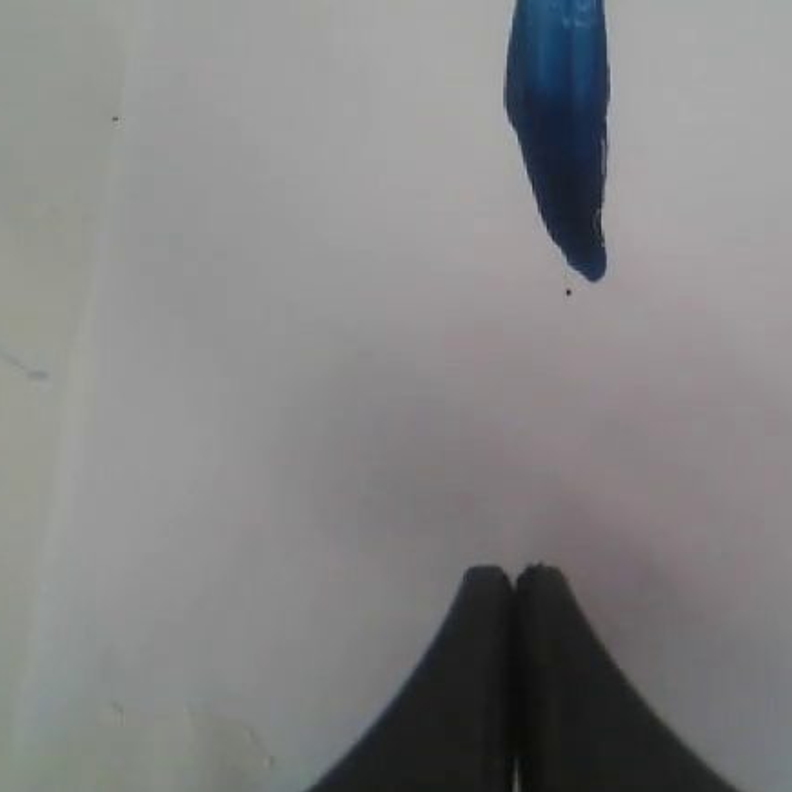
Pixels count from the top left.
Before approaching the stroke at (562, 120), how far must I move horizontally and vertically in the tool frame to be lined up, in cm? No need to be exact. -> Right: 1cm, up: 6cm.
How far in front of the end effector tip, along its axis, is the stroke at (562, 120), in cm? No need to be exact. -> 7cm.
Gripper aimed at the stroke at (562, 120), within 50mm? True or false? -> False.
